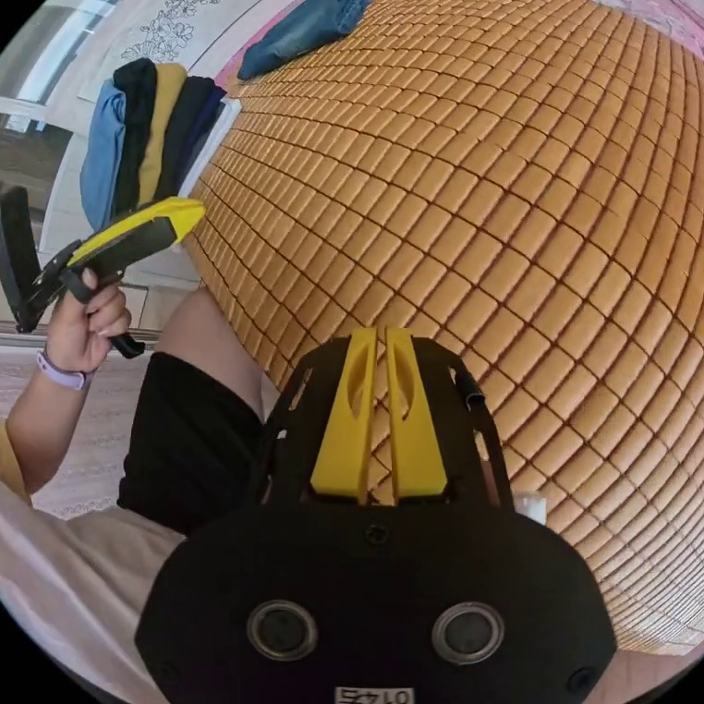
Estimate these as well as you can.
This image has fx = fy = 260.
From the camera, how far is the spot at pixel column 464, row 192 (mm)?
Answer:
171 mm
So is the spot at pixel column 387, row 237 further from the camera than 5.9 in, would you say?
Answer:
yes
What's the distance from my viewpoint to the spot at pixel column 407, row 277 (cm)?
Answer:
19.7 cm
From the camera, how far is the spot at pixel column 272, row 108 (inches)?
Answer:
11.9 in
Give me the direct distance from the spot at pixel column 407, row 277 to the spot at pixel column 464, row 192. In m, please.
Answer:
0.086 m
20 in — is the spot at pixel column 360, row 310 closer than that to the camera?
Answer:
yes
